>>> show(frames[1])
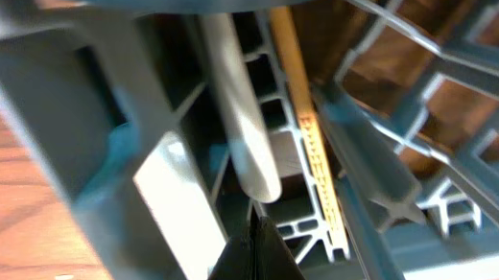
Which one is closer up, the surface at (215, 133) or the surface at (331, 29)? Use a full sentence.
Comparing how far the surface at (215, 133) and the surface at (331, 29) are from the camera, the nearer is the surface at (331, 29).
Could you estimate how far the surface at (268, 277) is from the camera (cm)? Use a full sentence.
The camera's distance to the surface at (268, 277) comes out to 6.5 centimeters.
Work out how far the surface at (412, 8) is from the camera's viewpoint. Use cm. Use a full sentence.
The surface at (412, 8) appears at a camera distance of 13.2 centimeters.
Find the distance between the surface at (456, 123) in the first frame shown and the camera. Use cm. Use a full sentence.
The surface at (456, 123) in the first frame shown has a depth from the camera of 15.5 centimeters.
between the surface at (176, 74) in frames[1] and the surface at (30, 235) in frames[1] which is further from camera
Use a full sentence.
Of the surface at (176, 74) in frames[1] and the surface at (30, 235) in frames[1], the one with the larger depth is the surface at (30, 235) in frames[1].
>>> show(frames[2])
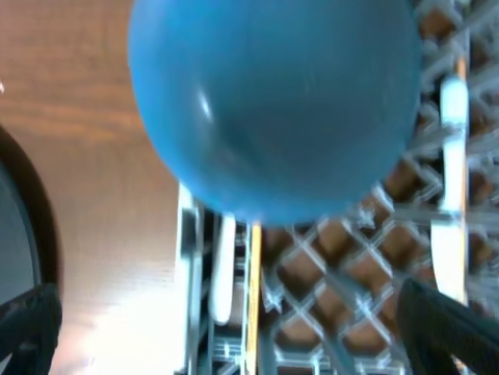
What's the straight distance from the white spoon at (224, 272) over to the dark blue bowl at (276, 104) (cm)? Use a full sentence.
The vector from the white spoon at (224, 272) to the dark blue bowl at (276, 104) has a length of 15.3 centimeters.
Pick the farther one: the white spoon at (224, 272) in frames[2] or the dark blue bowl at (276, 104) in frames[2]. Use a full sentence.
Between the dark blue bowl at (276, 104) in frames[2] and the white spoon at (224, 272) in frames[2], the one that lies farther from the camera is the white spoon.
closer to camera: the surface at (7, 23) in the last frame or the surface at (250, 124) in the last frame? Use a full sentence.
Of the surface at (250, 124) in the last frame and the surface at (7, 23) in the last frame, the one nearer the lens is the surface at (250, 124) in the last frame.
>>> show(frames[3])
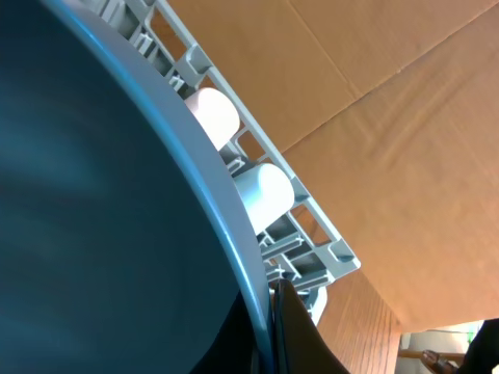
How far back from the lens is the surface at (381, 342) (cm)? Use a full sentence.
The z-distance from the camera to the surface at (381, 342) is 55.2 centimeters.
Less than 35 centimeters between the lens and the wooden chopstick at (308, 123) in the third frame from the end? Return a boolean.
true
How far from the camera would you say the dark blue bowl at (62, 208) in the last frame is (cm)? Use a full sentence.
The distance from the camera to the dark blue bowl at (62, 208) in the last frame is 12.3 centimeters.
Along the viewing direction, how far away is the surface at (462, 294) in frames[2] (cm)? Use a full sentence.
Looking through the camera, the surface at (462, 294) in frames[2] is about 27.7 centimeters away.
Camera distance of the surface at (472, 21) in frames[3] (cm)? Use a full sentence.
The surface at (472, 21) in frames[3] has a depth from the camera of 35.3 centimeters.
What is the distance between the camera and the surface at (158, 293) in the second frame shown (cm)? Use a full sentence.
Measured from the camera, the surface at (158, 293) in the second frame shown is 29.6 centimeters away.
